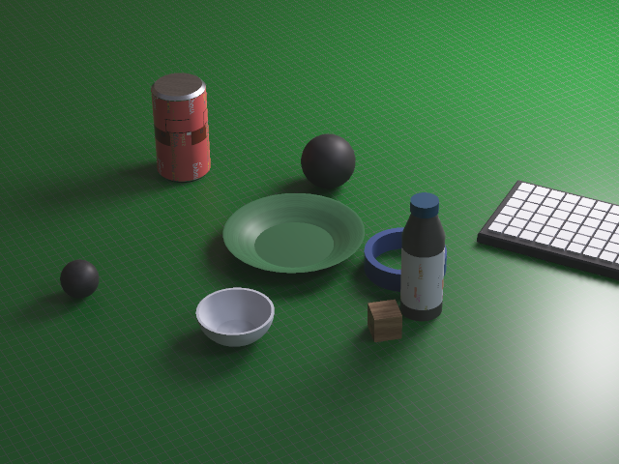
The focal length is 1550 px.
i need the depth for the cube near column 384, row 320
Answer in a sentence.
From where the picture was taken, the cube near column 384, row 320 is about 1.6 m away.
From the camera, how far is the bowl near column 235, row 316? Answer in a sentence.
The bowl near column 235, row 316 appears at a camera distance of 1.7 m.
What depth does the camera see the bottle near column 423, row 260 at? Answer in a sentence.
From where the picture was taken, the bottle near column 423, row 260 is about 1.6 m away.
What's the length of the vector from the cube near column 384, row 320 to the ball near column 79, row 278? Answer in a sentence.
As the crow flies, the cube near column 384, row 320 to the ball near column 79, row 278 is 0.3 m.
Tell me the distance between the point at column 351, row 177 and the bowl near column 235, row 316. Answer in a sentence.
Going straight from the point at column 351, row 177 to the bowl near column 235, row 316 covers 0.3 m.
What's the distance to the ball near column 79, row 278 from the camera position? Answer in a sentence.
The ball near column 79, row 278 sits 1.7 m from the camera.
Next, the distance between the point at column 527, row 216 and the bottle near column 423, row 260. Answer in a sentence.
distance from the point at column 527, row 216 to the bottle near column 423, row 260 is roughly 0.2 m
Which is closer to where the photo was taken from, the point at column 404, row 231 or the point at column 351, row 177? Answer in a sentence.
Comparing how far the point at column 404, row 231 and the point at column 351, row 177 are from the camera, the nearer is the point at column 404, row 231.
